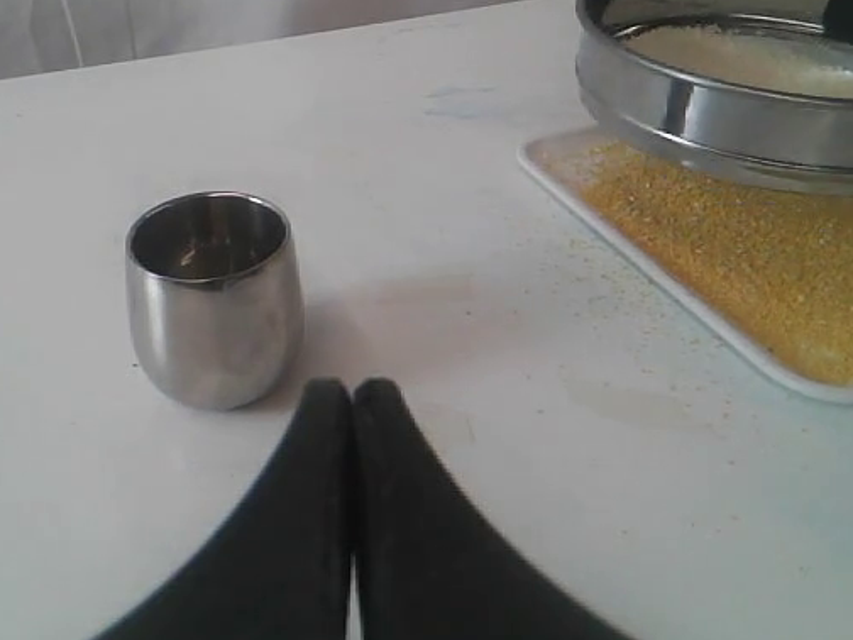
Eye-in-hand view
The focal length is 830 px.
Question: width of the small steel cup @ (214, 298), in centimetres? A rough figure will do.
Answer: approx. 7 centimetres

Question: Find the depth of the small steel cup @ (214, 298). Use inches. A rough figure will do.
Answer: approx. 12 inches

